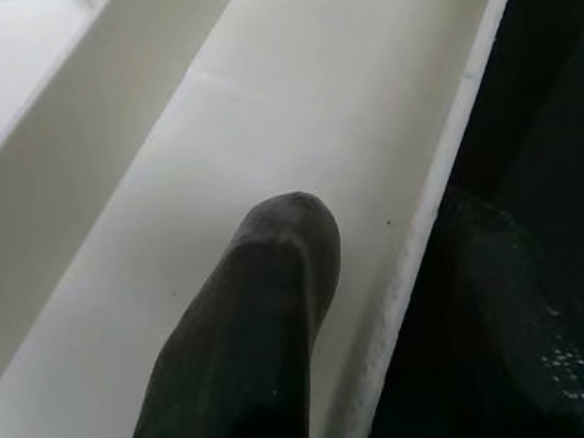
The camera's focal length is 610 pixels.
how far is it the spot at (254, 219) to the spot at (52, 404)
[A] 0.028 meters [B] 0.041 meters [C] 0.060 meters [D] 0.020 meters
Answer: C
Can you tell if the spot at (0, 417) is more than 0.2 meters away from the camera?
[A] Yes [B] No
Answer: B
What's the depth to the spot at (254, 219)?
[A] 0.172 meters [B] 0.089 meters
Answer: B
what is distance between the spot at (164, 186) and the spot at (51, 303)
[A] 0.034 meters [B] 0.051 meters
Answer: A
What's the camera's distance to the spot at (305, 72)?
[A] 0.150 meters [B] 0.239 meters
Answer: A
dist the spot at (305, 72) to the spot at (152, 70)?
[A] 0.075 meters [B] 0.149 meters [C] 0.038 meters [D] 0.019 meters
Answer: C
